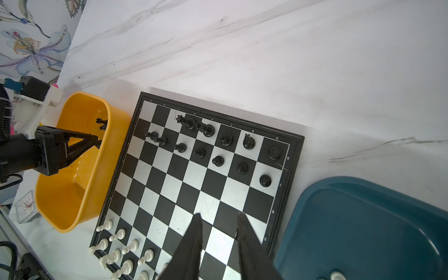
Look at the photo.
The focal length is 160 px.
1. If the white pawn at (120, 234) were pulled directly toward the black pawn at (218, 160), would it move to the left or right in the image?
right
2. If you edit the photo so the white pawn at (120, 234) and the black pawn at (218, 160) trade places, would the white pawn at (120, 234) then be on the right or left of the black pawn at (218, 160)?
right
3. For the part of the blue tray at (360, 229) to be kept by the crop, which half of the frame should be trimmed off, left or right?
left
